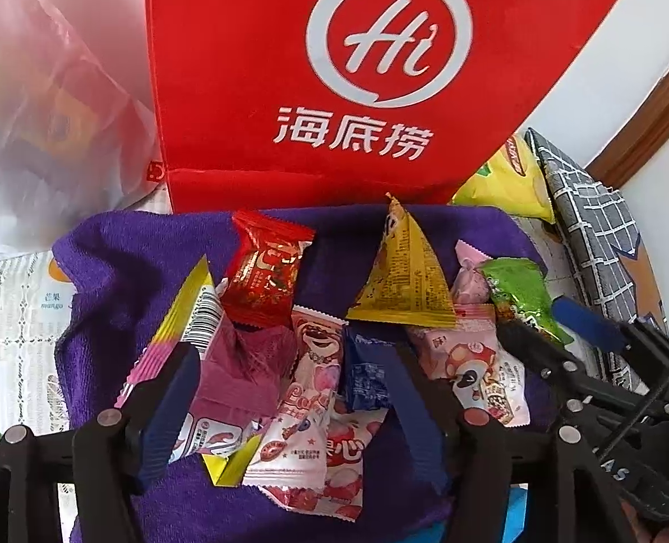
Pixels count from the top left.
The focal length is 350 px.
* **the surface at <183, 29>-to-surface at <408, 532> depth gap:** 1.6 in
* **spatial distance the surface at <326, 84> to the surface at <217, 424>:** 6.5 in
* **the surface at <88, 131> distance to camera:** 5.8 in
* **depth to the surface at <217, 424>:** 4.9 in
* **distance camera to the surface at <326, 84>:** 6.1 in
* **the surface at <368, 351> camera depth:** 8.0 in
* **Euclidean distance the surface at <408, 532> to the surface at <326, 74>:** 9.7 in
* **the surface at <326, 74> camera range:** 5.9 in
